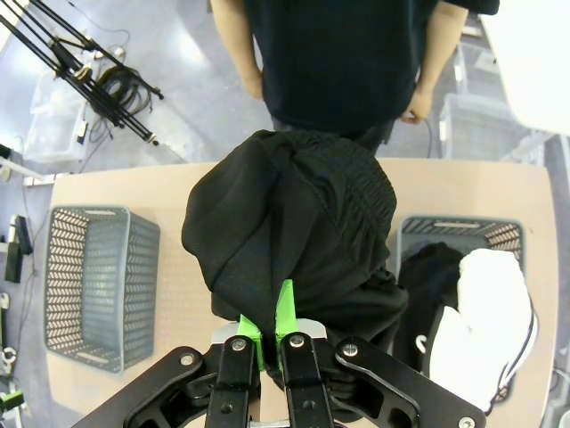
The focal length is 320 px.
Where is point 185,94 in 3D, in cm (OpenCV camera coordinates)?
(-55.6, -71.7, 167.3)

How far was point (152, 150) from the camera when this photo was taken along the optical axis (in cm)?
163.8

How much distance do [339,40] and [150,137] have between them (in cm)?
138.5

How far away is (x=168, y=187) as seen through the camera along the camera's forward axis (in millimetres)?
643

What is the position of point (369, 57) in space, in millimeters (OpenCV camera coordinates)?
(142, -278, 486)

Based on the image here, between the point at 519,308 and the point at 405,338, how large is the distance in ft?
0.53

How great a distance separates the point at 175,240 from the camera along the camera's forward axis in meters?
0.62

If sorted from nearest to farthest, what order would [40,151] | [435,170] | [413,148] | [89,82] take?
1. [435,170]
2. [89,82]
3. [413,148]
4. [40,151]

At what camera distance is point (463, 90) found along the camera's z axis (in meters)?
1.37

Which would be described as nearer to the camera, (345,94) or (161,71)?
(345,94)

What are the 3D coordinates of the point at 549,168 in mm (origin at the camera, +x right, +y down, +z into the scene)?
(1473, -298, 1350)

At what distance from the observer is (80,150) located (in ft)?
5.54

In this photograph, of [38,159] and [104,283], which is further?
[38,159]

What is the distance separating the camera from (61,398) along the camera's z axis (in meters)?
0.60

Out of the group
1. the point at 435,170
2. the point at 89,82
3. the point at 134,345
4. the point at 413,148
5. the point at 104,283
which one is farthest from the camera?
the point at 413,148

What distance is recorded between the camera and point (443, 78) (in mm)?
1517

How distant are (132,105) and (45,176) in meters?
0.75

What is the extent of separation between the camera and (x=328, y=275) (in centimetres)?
15.7

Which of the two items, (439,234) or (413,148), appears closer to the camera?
(439,234)

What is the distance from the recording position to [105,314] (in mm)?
613

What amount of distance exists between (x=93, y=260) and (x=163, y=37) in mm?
1770

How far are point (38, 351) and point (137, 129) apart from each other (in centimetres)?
155.2

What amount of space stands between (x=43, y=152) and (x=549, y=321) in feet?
8.23
